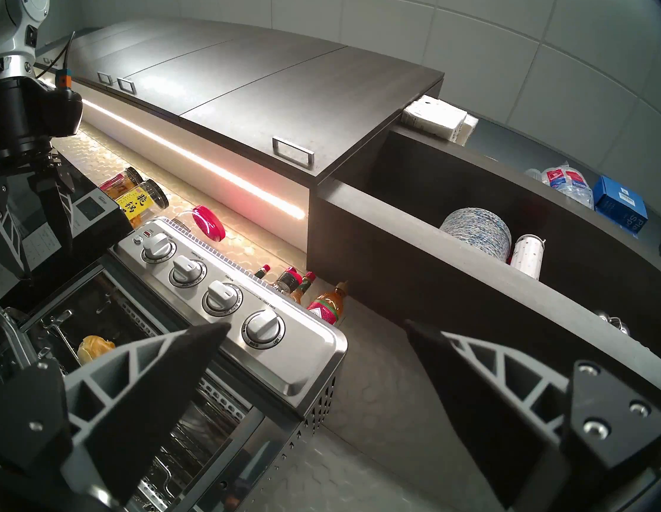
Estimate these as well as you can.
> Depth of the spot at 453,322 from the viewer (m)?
0.625 metres
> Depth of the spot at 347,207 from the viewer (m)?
0.607 metres
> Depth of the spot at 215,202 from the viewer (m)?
1.008 metres
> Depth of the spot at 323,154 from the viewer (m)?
0.633 metres
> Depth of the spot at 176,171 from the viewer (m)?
1.045 metres
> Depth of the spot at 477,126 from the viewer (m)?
1.610 metres
